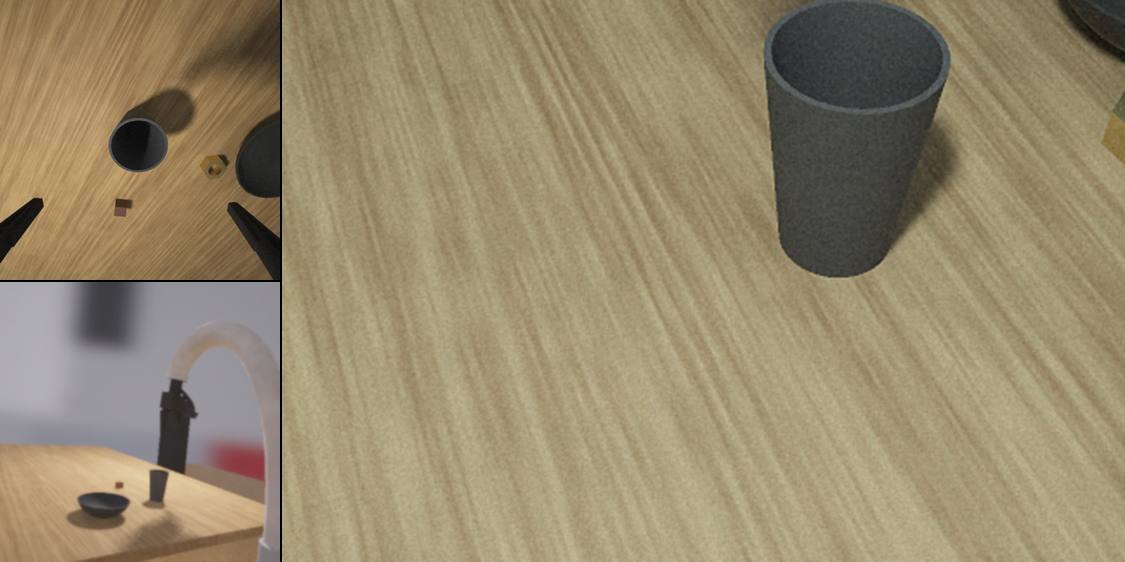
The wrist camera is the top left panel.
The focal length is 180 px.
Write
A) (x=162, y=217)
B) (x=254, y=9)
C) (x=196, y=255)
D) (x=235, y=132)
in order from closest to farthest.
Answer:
(x=254, y=9), (x=235, y=132), (x=162, y=217), (x=196, y=255)

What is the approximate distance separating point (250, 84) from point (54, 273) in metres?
0.607

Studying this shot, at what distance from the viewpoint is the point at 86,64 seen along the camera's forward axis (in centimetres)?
27.3

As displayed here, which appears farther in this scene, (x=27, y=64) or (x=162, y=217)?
(x=162, y=217)

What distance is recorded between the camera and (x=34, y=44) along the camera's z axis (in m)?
0.261

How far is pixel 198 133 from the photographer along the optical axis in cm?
32.2

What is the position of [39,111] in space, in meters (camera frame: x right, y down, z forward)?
(-0.168, -0.048, 0.298)

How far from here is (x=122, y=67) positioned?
0.277 m

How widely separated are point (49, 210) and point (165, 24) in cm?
40.7

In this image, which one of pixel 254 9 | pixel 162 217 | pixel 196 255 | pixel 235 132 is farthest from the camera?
pixel 196 255

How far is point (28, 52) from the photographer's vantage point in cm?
26.5

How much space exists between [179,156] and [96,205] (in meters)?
0.202

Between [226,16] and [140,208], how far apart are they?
0.369 m

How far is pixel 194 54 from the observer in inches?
10.75

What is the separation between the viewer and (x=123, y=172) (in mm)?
348

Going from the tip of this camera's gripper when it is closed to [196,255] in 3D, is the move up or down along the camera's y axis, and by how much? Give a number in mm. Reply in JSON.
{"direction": "down", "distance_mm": 252}

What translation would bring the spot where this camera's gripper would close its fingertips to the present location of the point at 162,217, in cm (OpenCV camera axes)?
(5.1, 13.5, 29.3)

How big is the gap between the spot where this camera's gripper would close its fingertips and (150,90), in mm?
223

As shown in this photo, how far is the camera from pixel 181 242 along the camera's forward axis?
42.6 cm

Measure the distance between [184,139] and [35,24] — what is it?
0.290 meters

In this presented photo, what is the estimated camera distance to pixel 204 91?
11.61 inches

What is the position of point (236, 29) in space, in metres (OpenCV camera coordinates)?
(0.141, -0.163, 0.262)

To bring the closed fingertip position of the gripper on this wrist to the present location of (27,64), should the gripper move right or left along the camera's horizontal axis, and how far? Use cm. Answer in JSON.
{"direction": "left", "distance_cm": 16.8}

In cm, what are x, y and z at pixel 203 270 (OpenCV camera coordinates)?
(16.6, 34.1, 46.8)

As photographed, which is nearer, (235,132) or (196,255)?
(235,132)

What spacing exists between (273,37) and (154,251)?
488 millimetres

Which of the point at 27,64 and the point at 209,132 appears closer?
the point at 27,64
